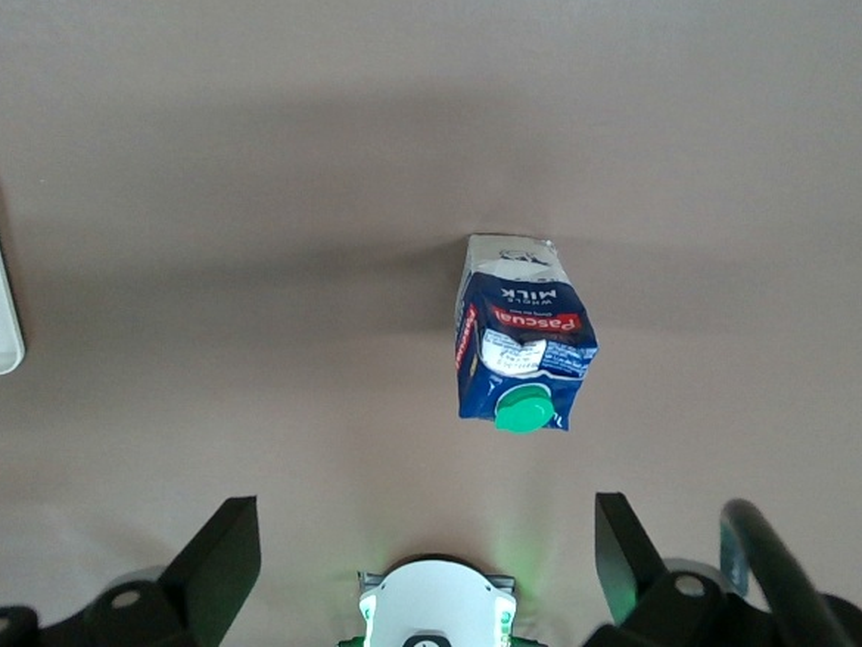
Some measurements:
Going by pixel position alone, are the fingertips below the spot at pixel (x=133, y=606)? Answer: No
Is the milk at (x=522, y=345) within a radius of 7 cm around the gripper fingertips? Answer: No
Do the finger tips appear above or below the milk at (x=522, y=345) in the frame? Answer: Below
